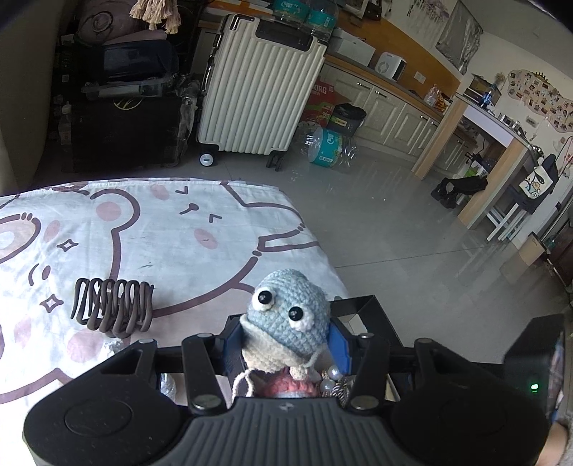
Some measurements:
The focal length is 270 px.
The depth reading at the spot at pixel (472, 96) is 1868 mm.
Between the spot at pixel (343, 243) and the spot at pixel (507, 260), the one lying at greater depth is the spot at pixel (507, 260).
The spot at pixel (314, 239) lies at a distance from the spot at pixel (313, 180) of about 626 mm.
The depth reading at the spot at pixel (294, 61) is 685 mm.
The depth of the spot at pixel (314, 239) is 502 mm.
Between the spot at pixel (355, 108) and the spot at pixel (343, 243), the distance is 882 mm.
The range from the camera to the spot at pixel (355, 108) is 1228 mm.
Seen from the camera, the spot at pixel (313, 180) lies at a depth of 1053 mm.
